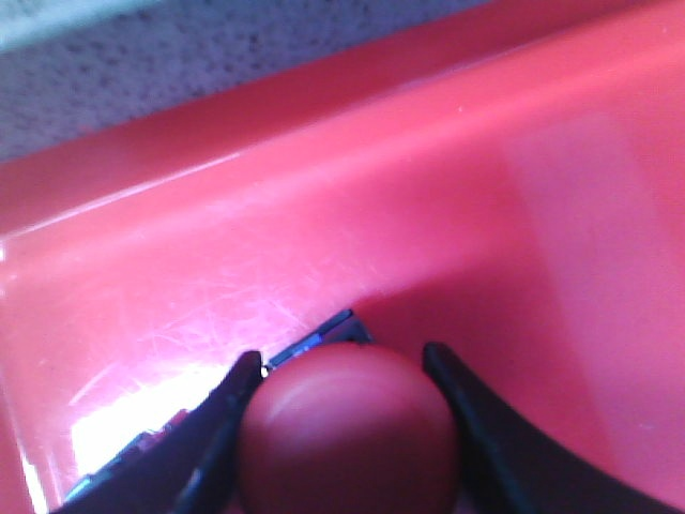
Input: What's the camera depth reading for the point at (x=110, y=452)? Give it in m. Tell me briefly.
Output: Estimated at 0.162 metres.
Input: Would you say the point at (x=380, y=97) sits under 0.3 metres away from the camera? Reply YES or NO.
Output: YES.
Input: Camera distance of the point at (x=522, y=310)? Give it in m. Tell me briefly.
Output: Roughly 0.163 metres.
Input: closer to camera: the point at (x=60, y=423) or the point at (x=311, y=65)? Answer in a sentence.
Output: The point at (x=311, y=65) is nearer the lens.
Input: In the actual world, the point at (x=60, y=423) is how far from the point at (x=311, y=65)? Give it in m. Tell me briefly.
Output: 0.131 metres or so.
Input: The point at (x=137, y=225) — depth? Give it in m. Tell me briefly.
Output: Estimated at 0.169 metres.
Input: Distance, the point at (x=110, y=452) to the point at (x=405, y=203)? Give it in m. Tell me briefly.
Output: Somewhere around 0.118 metres.
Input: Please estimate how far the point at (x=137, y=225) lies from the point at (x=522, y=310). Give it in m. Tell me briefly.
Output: About 0.124 metres, straight-line.
